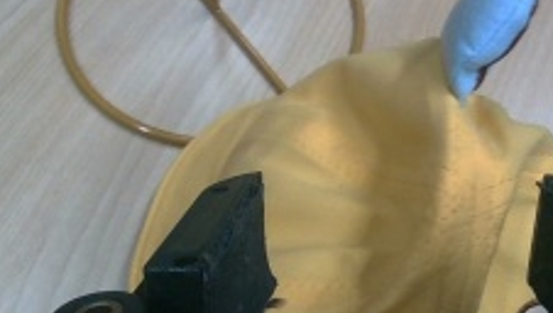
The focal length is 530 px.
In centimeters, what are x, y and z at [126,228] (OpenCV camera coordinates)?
(-6.8, 3.4, 25.4)

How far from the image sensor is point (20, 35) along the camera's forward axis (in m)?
0.297

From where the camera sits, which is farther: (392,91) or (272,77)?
(272,77)

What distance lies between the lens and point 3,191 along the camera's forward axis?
0.861 ft

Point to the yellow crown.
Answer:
(385,209)

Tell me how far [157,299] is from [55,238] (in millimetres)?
200

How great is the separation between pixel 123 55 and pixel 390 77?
176 mm

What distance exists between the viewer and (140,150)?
27.0 centimetres

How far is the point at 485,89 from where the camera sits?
28.6cm

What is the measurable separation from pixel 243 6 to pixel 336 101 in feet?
0.472

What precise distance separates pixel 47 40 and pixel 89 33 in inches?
0.80

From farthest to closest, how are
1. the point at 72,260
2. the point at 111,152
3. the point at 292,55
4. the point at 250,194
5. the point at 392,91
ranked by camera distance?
1. the point at 292,55
2. the point at 111,152
3. the point at 72,260
4. the point at 392,91
5. the point at 250,194

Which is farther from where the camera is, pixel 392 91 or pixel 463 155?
pixel 392 91

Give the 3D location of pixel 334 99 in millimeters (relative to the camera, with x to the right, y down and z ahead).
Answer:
(20, -19, 183)

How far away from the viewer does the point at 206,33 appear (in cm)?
29.8

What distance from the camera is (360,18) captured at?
0.300 metres

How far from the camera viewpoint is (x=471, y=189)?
0.112m

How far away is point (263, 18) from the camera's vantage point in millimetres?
302

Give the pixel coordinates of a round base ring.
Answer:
[206, 15]
